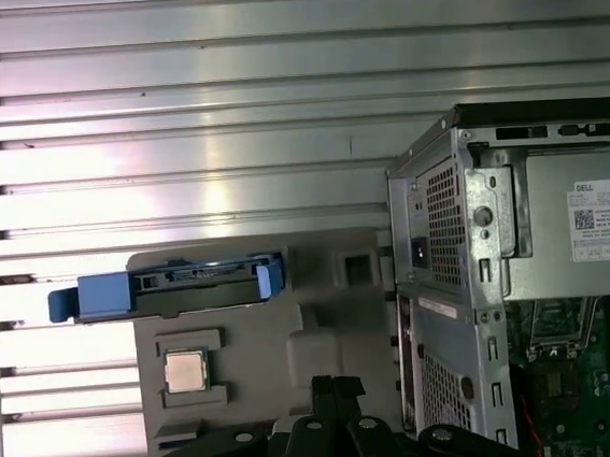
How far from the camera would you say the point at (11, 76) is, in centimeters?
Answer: 38.3
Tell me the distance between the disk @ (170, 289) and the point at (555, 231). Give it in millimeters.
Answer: 204
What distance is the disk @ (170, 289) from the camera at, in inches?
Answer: 8.7
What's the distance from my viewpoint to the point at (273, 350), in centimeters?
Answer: 36.6
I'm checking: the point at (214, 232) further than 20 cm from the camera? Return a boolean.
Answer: true
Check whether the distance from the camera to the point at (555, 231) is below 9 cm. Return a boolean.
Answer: false
